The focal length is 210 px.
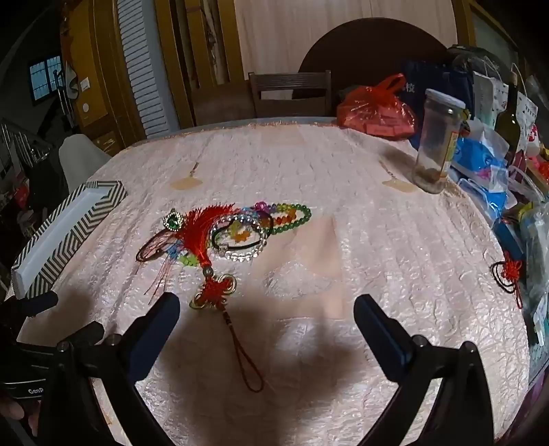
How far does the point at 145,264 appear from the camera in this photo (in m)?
0.232

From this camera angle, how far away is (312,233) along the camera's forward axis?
24.0 cm

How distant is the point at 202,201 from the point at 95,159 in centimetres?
97.8

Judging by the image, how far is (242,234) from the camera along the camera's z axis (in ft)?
0.817

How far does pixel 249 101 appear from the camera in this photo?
2.970ft

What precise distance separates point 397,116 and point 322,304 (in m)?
0.497

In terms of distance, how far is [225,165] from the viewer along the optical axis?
0.393 meters

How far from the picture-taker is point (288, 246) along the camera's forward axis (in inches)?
9.09

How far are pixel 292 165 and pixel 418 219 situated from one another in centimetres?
23.2

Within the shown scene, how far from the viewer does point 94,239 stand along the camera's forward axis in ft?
0.924

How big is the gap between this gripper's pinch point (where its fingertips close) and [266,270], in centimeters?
8.2

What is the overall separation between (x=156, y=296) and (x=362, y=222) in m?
0.258

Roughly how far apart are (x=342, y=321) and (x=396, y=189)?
243mm

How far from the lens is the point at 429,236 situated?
0.215 metres

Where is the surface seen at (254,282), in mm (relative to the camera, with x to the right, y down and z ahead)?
(-11, 47, 203)

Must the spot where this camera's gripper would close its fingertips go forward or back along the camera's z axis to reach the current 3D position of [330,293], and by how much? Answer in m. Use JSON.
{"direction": "forward", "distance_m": 0.056}

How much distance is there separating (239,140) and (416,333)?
518 millimetres

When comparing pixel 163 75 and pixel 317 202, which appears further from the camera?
pixel 163 75

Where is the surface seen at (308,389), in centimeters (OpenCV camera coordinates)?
(3.3, 11.8, 12.7)

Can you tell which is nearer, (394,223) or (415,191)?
(394,223)

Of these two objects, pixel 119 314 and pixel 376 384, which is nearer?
pixel 376 384

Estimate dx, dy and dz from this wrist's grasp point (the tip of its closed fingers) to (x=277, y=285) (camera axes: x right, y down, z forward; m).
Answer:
(0.010, 0.012, 0.068)

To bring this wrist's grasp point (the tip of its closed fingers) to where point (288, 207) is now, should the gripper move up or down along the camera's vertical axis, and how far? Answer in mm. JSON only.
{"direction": "up", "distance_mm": 72}

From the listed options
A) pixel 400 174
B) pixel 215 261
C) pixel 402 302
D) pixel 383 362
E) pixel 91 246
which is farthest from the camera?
pixel 400 174

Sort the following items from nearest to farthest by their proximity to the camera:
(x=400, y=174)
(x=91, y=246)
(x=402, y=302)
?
1. (x=402, y=302)
2. (x=91, y=246)
3. (x=400, y=174)

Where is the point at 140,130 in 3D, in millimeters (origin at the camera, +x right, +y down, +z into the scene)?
(-802, -673, 1060)

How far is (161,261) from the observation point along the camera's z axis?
23.3 cm
